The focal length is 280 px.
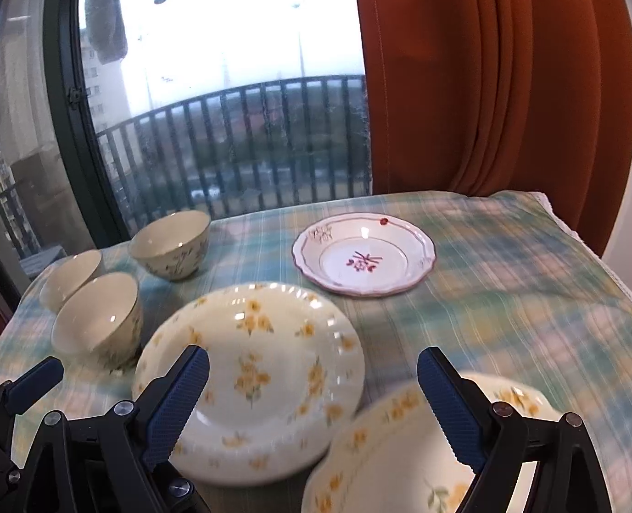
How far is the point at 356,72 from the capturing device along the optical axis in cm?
50.7

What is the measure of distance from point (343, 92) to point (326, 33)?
0.14m

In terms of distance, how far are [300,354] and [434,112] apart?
43.6 cm

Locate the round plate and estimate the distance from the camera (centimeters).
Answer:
(251, 380), 22.8 centimeters

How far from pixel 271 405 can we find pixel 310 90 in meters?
0.58

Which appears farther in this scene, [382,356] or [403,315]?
[403,315]

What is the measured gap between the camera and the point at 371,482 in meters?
0.15

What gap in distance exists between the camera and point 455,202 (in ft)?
1.55

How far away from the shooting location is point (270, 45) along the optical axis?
1.500 ft

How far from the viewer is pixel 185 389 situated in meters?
0.08

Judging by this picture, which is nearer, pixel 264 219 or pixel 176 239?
pixel 176 239

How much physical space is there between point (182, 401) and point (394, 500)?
166mm

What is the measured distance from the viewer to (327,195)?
2.232 ft

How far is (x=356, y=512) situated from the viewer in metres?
0.13

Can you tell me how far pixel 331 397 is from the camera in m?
0.18

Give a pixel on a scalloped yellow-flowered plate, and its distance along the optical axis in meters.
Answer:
[407,472], 0.152 meters

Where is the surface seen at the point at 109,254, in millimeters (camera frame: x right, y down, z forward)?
(-405, -11, 450)

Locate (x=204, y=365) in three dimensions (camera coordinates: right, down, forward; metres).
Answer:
(-0.044, 0.043, 0.099)

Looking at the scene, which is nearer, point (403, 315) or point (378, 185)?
point (403, 315)
